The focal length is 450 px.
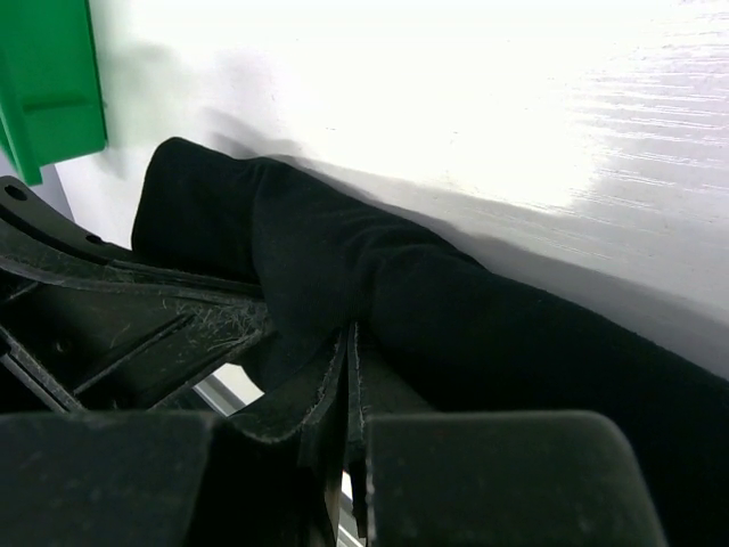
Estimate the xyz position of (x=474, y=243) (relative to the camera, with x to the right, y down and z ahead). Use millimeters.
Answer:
(32, -10, 132)

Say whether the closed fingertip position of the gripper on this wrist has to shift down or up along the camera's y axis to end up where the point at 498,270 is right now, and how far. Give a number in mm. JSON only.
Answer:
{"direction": "up", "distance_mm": 21}

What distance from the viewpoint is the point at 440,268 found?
0.121 meters

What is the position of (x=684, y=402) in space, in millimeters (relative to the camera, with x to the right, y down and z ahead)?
(64, 25, 89)

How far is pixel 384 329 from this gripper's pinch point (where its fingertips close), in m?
0.030

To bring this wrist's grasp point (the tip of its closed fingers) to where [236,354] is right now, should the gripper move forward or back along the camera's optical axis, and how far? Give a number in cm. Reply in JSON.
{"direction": "forward", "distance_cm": 3.1}

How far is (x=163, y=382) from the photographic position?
7.00 inches

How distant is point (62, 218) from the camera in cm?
18.2

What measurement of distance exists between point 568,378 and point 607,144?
52mm

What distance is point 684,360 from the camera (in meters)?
0.095

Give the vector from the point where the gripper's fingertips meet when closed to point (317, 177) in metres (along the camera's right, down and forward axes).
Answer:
(-0.014, -0.057, 0.024)

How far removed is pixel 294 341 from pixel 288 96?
9.1 centimetres

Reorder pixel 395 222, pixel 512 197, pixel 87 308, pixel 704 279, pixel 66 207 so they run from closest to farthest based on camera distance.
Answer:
pixel 704 279, pixel 512 197, pixel 395 222, pixel 87 308, pixel 66 207

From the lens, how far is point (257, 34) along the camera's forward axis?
16.7 cm

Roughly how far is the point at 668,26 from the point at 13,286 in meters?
0.202

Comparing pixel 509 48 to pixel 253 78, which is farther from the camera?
pixel 253 78

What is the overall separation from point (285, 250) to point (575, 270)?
90 mm

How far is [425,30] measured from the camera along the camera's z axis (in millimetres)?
118

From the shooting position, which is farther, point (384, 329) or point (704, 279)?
point (384, 329)

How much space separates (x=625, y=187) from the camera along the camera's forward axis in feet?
0.322

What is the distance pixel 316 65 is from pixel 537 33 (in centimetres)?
7.8

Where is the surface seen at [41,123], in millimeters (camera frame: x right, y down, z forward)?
(-216, -102, 296)

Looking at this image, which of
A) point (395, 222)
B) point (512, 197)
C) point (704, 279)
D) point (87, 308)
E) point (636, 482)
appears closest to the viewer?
point (636, 482)

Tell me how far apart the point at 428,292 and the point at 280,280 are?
2.27 inches

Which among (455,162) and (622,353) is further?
(455,162)

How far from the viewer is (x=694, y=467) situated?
8.4 centimetres

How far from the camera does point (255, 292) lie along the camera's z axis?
18.1 cm
